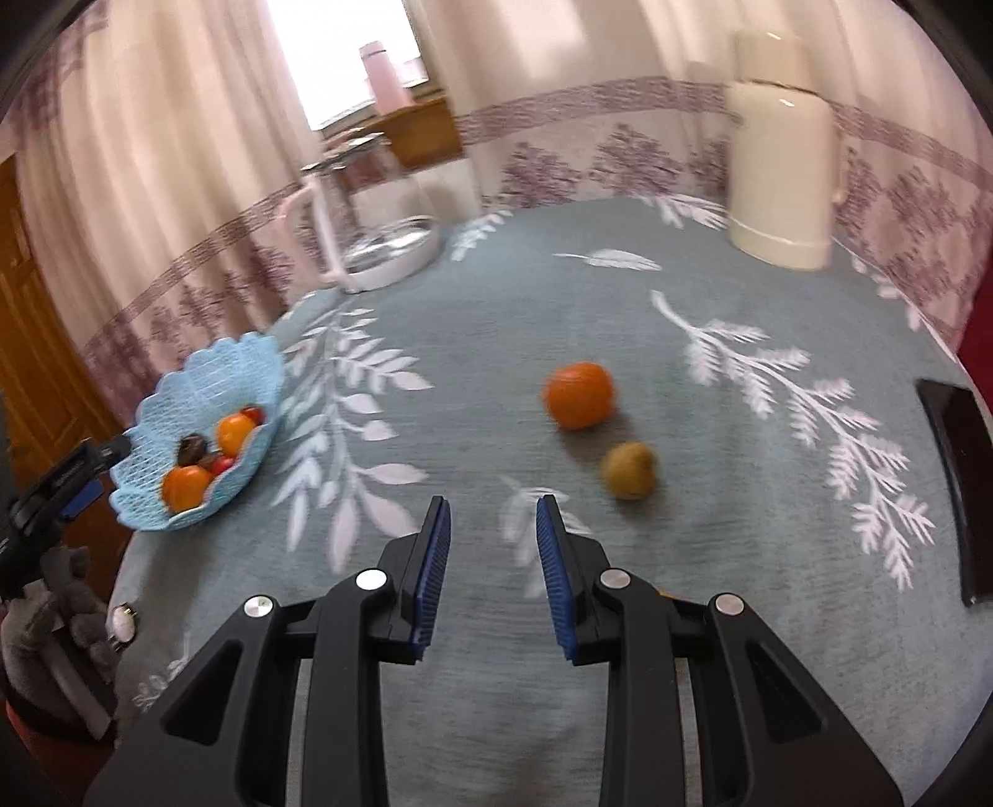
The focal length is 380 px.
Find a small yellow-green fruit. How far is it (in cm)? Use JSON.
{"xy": [630, 470], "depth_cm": 16.4}
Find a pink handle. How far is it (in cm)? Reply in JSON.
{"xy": [324, 229], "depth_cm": 40.2}
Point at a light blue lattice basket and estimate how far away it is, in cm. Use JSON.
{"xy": [187, 398], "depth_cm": 31.2}
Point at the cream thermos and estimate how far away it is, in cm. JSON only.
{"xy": [782, 174], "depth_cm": 22.1}
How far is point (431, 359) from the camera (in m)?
0.302
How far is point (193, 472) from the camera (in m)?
0.219
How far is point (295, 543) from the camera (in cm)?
20.6
